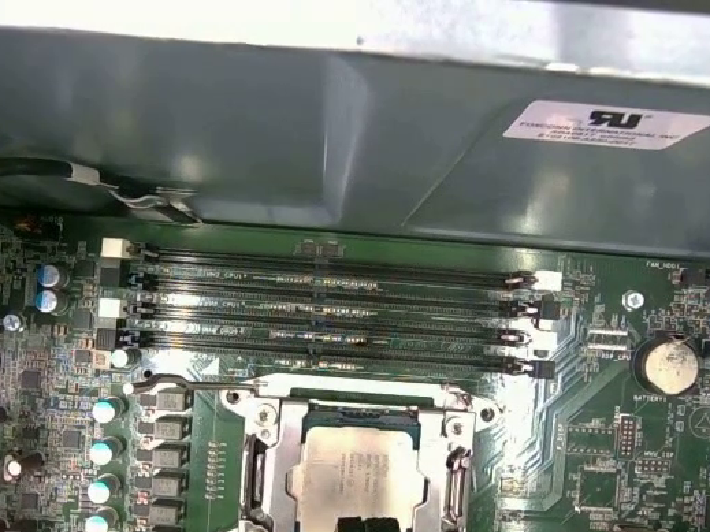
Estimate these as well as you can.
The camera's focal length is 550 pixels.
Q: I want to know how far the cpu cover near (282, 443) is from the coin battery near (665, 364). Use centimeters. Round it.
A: 14 cm.
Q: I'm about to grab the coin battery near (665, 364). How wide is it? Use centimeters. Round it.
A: 2 cm.
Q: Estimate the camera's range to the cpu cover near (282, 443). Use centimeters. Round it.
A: 19 cm.
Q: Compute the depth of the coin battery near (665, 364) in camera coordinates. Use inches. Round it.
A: 8 in.
